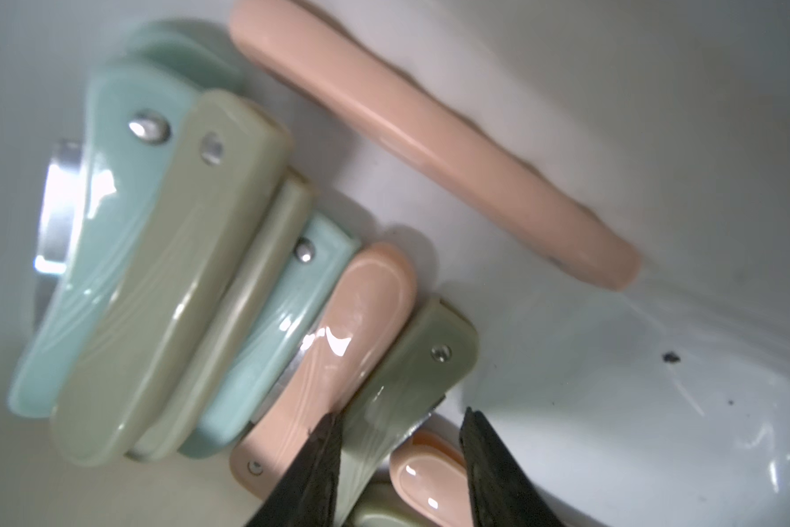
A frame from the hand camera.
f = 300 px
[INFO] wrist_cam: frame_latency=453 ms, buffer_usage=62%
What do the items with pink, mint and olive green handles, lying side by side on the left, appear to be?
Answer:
Folding knives
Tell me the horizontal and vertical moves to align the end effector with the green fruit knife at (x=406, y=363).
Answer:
0.3 cm to the right / 1.9 cm up.
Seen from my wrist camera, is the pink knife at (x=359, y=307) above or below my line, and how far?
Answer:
3.7 cm up.
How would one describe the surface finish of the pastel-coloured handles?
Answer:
Smooth and glossy
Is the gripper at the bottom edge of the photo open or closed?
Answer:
Open
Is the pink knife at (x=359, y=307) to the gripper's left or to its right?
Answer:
Left.
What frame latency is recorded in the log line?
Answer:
453 ms
